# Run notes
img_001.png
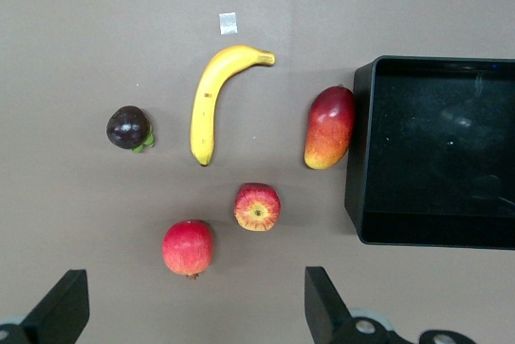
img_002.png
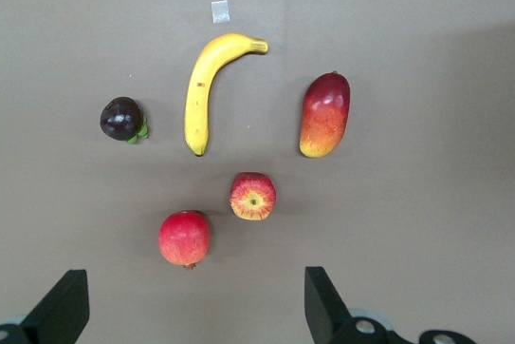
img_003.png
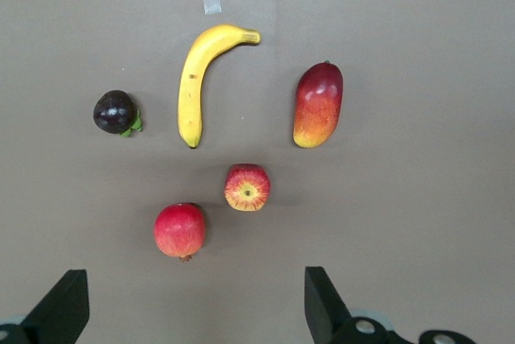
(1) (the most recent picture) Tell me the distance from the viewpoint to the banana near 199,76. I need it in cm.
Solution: 51.3
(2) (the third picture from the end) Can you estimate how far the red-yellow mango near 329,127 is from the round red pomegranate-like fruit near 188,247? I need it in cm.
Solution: 25.8
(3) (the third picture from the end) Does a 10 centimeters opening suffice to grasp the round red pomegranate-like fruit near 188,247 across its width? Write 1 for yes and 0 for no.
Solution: 1
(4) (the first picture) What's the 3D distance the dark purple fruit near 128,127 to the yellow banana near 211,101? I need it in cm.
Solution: 12.0
